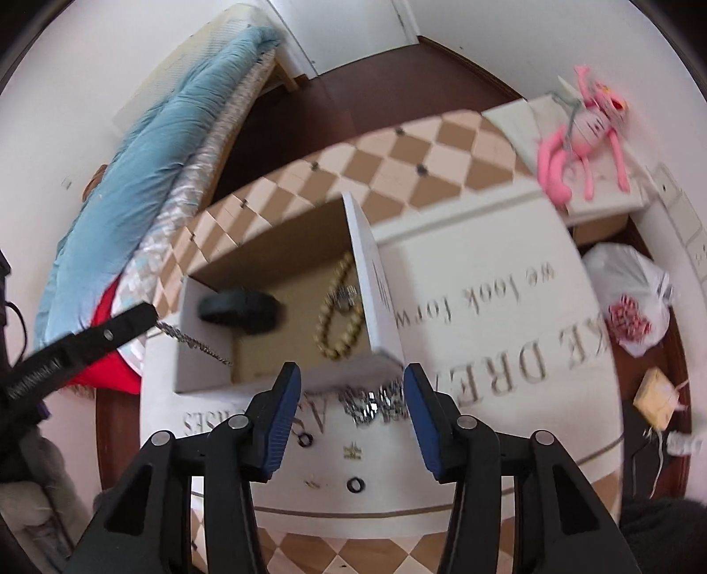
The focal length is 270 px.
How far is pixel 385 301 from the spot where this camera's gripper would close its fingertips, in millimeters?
73

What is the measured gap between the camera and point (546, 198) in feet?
0.65

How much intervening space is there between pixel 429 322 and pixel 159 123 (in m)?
0.80

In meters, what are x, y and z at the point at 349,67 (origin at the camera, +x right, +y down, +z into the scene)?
(-0.016, -1.775, 1.509)

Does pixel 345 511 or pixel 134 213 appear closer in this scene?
pixel 345 511

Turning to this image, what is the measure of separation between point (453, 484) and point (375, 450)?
65mm

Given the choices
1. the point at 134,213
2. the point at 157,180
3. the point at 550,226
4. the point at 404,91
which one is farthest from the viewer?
the point at 404,91

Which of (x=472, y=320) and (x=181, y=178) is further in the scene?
(x=181, y=178)

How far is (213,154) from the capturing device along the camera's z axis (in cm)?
61.8

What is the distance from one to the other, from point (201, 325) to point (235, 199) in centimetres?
23.8

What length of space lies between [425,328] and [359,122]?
1246 mm

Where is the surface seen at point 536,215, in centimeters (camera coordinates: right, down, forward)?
(16.7, -7.7, 19.6)

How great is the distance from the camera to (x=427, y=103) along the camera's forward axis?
99.4 centimetres

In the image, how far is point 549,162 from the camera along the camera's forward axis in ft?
1.43

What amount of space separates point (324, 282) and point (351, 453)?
0.497 feet

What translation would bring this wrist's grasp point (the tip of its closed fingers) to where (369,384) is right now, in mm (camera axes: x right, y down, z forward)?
(13, 28, 74)

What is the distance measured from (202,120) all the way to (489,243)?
2.638 feet

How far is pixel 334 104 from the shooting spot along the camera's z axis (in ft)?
4.18

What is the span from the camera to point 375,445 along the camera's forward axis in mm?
183

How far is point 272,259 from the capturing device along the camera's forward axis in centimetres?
24.1

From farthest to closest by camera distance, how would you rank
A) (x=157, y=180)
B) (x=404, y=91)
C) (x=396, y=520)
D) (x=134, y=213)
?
1. (x=404, y=91)
2. (x=157, y=180)
3. (x=134, y=213)
4. (x=396, y=520)

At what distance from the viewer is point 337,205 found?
0.20 meters

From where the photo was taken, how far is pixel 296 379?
0.359ft

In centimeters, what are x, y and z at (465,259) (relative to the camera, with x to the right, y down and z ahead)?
(9.4, -3.3, 21.0)

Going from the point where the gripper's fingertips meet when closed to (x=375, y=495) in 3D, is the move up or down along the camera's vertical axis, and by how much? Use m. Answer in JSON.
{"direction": "down", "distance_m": 0.110}

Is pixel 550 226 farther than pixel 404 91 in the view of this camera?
No

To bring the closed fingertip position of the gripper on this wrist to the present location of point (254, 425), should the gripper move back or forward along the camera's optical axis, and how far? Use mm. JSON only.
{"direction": "back", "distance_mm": 52}
